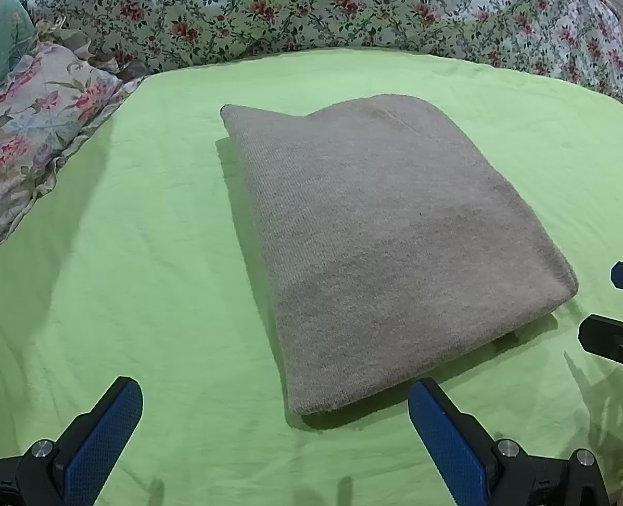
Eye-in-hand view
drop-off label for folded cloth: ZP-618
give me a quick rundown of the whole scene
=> A folded grey-brown piece of fabric lies on a light green sheet. Floral fabric runs along the back and bunches up at the left. Black gripper fingers with blue pads reach in from the bottom, and more dark gripper parts show at the right edge.
Looking at this photo, would you say point x=60, y=189 is nearer to the camera than the folded grey garment at x=386, y=249? Answer yes or no.
=> No.
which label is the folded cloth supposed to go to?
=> ZP-618
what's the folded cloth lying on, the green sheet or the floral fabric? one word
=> Sheet
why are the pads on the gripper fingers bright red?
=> They aren't red, the pads on the gripper fingers are blue.
